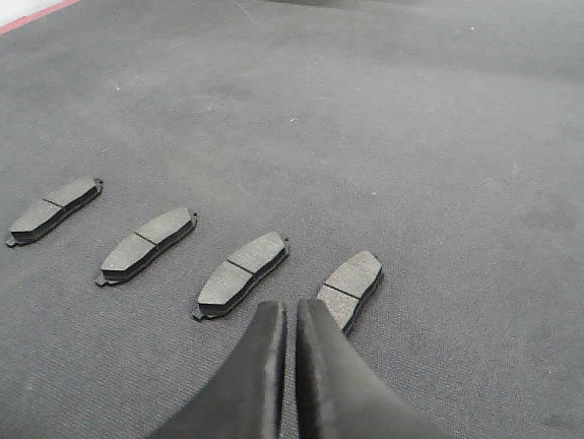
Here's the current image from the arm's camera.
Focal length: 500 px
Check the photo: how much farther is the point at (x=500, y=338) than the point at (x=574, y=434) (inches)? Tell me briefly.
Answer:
Roughly 2.2 inches farther from the camera.
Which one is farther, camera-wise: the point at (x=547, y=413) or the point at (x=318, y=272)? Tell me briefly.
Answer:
The point at (x=318, y=272) is the more distant one.
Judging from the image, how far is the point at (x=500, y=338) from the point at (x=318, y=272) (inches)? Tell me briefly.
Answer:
That's roughly 6.0 inches.
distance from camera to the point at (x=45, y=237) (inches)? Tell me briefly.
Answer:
Around 19.6 inches.
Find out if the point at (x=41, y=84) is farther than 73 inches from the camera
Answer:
No
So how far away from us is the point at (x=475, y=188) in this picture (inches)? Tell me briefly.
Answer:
It's roughly 20.6 inches from the lens.
